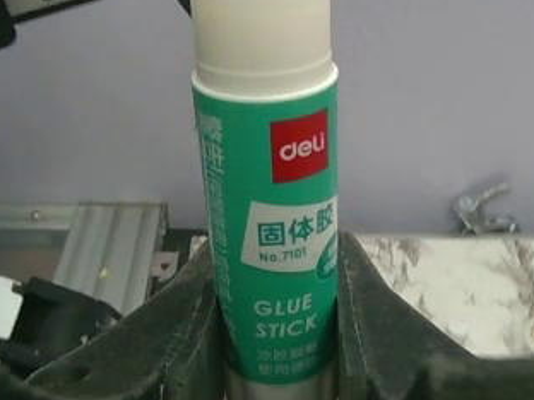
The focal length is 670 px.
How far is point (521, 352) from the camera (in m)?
0.600
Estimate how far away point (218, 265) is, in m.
0.099
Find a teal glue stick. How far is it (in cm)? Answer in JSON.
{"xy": [264, 74], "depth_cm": 8.0}
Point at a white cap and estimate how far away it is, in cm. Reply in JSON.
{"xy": [261, 11], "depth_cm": 7.6}
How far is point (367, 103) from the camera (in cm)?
67.3
